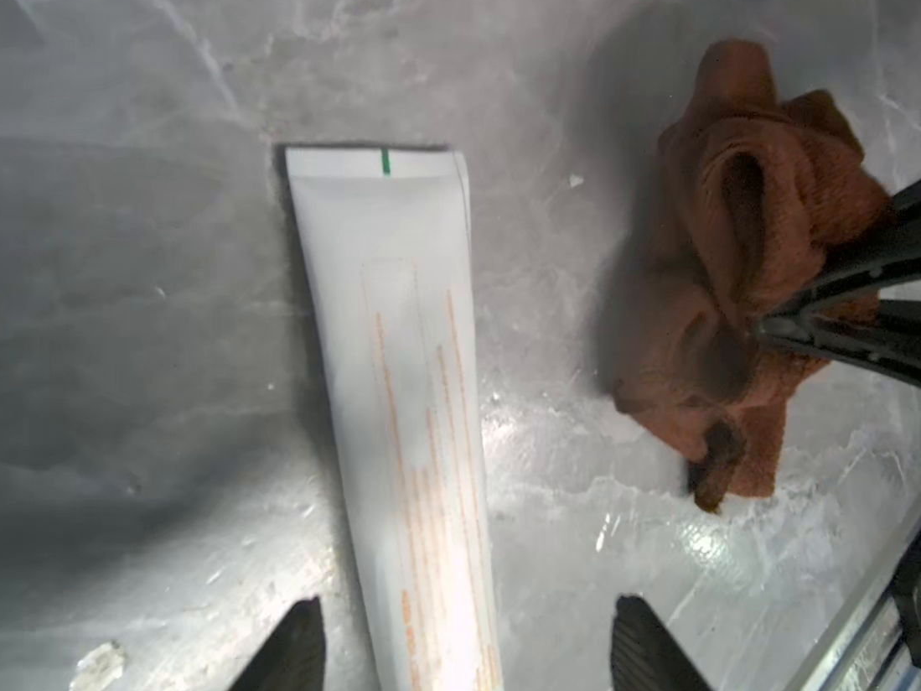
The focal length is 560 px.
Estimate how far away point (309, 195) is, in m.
0.143
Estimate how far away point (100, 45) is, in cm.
12.4
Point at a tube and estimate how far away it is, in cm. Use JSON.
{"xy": [380, 204], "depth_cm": 15.0}
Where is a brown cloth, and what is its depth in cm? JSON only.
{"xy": [770, 193], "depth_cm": 13.7}
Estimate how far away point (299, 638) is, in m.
0.084
